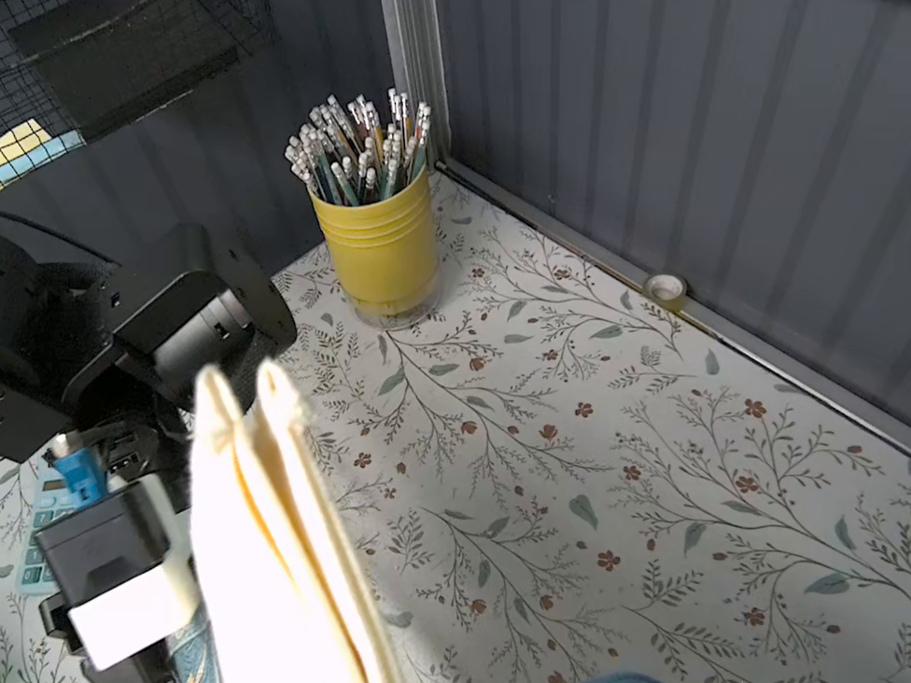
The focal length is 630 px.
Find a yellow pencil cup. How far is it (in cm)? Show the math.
Location: (380, 237)
Endpoints: (335, 268), (437, 240)
Size in pixels = sqrt((437 - 335)**2 + (268 - 240)**2) = 106 px
Real size ~ 10.2 cm
Depth = focal length * real size / size in pixels = 630 * 10.2 / 106 = 60.6 cm
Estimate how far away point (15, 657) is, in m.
0.546
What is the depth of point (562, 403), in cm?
59.4
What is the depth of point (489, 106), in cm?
74.9
